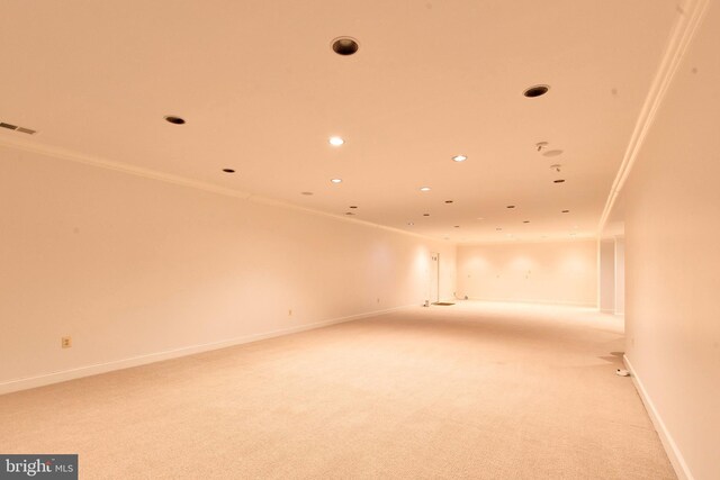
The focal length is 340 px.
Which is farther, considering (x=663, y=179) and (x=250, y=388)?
(x=250, y=388)

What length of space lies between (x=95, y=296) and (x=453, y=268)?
13.6 meters

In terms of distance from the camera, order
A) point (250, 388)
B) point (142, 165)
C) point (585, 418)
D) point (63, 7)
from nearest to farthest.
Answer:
point (63, 7), point (585, 418), point (250, 388), point (142, 165)

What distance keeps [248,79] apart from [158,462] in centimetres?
277

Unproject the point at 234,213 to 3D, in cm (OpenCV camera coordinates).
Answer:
(-222, -48, 602)

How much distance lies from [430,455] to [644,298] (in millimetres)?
2635

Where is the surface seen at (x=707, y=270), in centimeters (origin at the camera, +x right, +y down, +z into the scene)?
(178, 16, 174)

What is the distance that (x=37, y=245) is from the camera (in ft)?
12.7

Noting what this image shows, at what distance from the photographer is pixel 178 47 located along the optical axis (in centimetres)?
213

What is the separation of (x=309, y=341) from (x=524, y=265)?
11.2 metres

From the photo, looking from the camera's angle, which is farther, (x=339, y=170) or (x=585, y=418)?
(x=339, y=170)

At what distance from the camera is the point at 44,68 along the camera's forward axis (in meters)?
2.37

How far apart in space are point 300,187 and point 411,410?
376 cm

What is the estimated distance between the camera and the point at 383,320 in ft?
28.9

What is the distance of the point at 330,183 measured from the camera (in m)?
5.37

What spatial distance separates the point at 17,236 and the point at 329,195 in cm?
410

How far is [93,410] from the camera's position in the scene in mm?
3148

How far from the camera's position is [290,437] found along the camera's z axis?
8.74 ft

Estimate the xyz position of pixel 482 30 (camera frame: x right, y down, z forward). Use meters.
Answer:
(0.70, -1.20, 1.95)

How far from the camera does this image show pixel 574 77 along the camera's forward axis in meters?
2.40

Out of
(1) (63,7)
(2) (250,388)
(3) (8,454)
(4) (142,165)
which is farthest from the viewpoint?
(4) (142,165)

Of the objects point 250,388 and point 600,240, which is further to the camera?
point 600,240

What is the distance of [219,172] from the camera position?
4.87 meters
